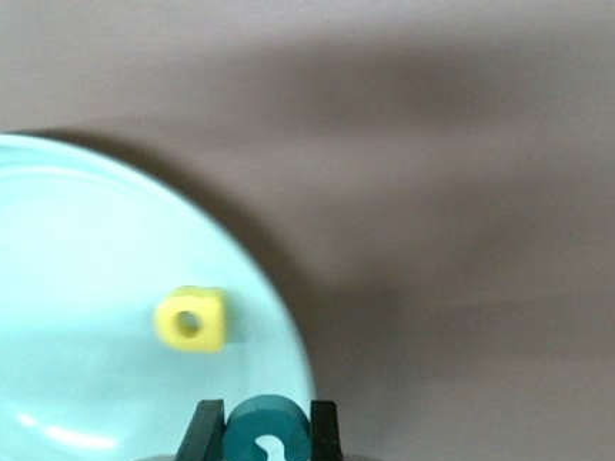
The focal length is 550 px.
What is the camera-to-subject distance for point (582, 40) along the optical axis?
16.2 centimetres

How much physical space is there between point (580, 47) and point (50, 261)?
0.19m

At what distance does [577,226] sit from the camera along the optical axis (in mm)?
184

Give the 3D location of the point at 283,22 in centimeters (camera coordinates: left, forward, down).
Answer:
(0.7, 16.9, -6.4)

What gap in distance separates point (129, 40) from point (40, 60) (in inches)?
1.27

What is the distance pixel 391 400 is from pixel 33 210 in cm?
15.2

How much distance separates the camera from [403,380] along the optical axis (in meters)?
0.21

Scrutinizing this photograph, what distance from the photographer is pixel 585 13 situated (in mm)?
159

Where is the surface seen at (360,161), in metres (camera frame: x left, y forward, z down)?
(-0.017, 0.183, -0.023)

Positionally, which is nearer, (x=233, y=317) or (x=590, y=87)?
(x=590, y=87)

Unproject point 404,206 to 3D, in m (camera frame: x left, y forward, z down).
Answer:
(-0.033, 0.187, -0.008)

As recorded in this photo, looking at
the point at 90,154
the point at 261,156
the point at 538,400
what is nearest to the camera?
the point at 90,154

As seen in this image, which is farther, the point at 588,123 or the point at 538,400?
the point at 538,400

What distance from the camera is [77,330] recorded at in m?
0.22

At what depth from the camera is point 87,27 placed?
0.17m

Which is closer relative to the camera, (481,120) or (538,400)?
(481,120)

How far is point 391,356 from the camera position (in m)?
0.21

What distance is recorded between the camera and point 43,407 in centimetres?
23.3

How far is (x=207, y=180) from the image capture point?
7.51 inches

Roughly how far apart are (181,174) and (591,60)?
0.13 metres

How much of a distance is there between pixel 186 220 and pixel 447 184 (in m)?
0.09

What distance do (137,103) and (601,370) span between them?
0.627 feet

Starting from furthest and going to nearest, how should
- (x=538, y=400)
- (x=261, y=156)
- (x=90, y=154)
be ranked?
(x=538, y=400) > (x=261, y=156) > (x=90, y=154)
